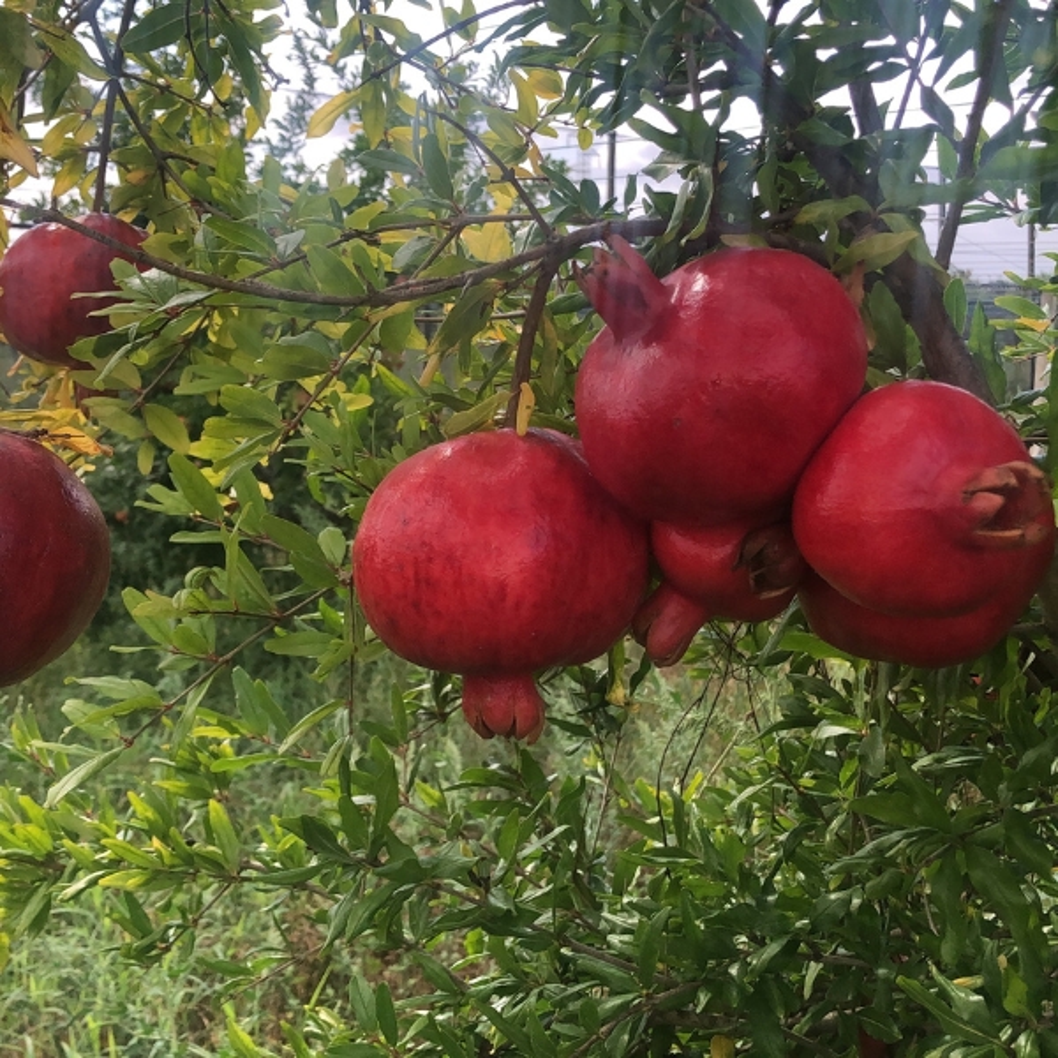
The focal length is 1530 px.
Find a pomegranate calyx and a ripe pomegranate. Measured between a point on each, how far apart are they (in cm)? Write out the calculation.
Pomegranate calyx: at (623, 290), depth ≈ 49.2 cm
Ripe pomegranate: at (498, 568), depth ≈ 50.0 cm
Offset in the image plane ≈ 9.8 cm
Depth offset = 50.0 - 49.2 = 0.8 cm
Distance = √(offset in the image plane² + depth offset²) = √(9.8² + 0.8²) = 9.8 cm
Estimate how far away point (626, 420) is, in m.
0.491
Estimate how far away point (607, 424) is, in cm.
49.7
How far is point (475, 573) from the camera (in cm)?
50.0
